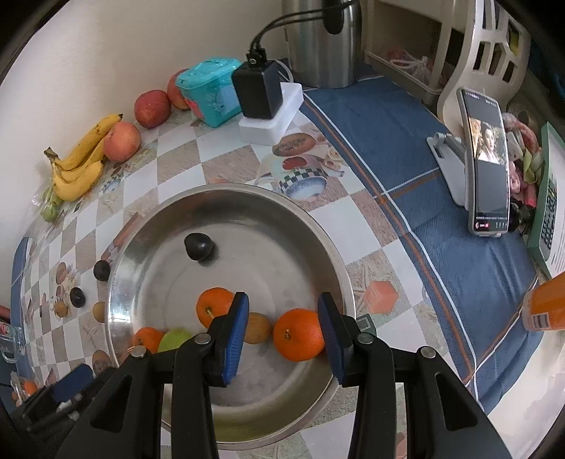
1. Depth reading at the spot at x=319, y=407 in centimeters?
11.6 centimeters
2. Guess how far the spot at x=362, y=361 is from the lens. [centimeters]
6.6 centimeters
3. How much distance separates the camera from the spot at x=275, y=297 in centimeters?
18.2 centimeters
4. how far away is the spot at x=158, y=238 from the camera in this shot
[centimeters]
20.3 centimeters
5. How far away from the viewer does the spot at x=122, y=211 sit in centimeters?
24.5 centimeters
6. Depth of the spot at x=131, y=141 from the viewer in centimeters?
26.5 centimeters
